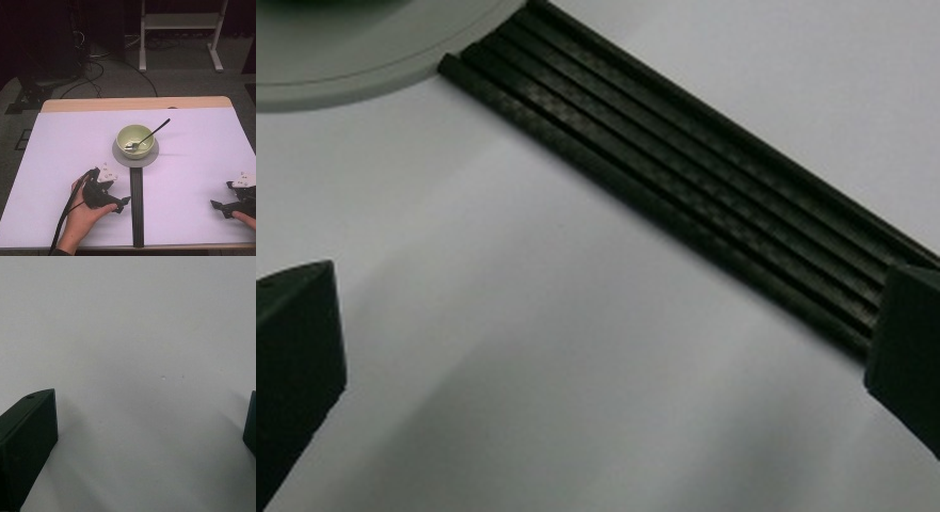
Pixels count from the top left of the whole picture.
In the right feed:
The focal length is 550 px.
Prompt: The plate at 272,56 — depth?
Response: Roughly 14.1 cm from the viewpoint.

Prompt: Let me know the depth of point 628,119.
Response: Maybe 14.4 cm.

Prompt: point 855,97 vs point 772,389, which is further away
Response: The farther one is point 855,97.

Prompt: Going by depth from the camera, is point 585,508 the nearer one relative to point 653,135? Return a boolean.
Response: True

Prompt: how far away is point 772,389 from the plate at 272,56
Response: The distance is about 15.2 cm.

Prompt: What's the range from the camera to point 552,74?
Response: Depth: 14.9 cm.

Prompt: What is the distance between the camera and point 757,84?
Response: 15.7 cm.

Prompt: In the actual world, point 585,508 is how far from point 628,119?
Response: My estimate is 9.3 cm.

